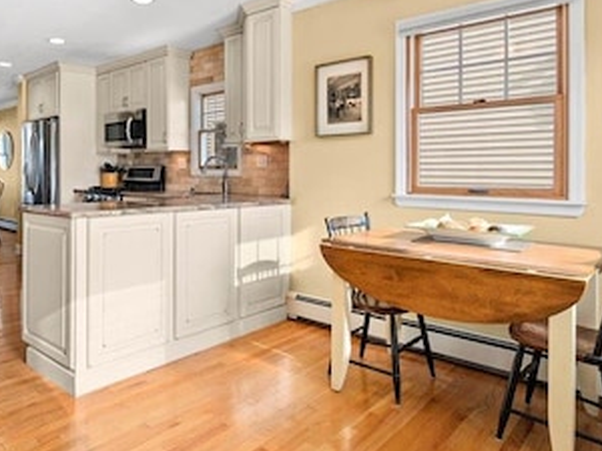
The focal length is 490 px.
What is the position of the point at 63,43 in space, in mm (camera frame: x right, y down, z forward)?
(-2374, -1818, 4352)

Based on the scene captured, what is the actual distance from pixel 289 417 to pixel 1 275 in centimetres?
394

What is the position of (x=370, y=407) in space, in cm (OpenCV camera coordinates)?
(29, 85, 252)

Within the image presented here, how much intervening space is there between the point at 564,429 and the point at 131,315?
195 cm

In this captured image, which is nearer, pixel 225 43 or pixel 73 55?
pixel 225 43

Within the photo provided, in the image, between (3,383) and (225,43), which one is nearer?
(3,383)

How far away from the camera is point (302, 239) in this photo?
378 cm

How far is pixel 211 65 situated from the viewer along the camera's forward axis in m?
4.46

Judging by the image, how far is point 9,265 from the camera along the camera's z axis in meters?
5.23

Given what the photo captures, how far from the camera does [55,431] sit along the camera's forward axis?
6.66ft

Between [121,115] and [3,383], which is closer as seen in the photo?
[3,383]

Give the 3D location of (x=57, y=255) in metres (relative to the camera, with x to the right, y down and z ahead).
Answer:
(-1.30, 0.16, 2.40)

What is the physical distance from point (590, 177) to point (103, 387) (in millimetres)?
2668

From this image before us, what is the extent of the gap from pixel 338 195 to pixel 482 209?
928 mm

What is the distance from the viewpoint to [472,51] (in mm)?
3008

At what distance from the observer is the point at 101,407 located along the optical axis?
7.47ft

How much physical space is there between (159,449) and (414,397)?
1307 mm

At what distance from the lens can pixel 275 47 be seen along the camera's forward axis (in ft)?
11.7

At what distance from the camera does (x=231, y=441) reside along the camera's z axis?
6.94ft

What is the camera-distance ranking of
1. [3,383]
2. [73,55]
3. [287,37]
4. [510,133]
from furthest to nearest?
[73,55] → [287,37] → [510,133] → [3,383]

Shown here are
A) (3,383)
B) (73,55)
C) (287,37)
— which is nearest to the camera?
(3,383)

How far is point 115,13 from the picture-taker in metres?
3.58

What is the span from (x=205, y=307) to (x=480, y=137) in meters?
1.93
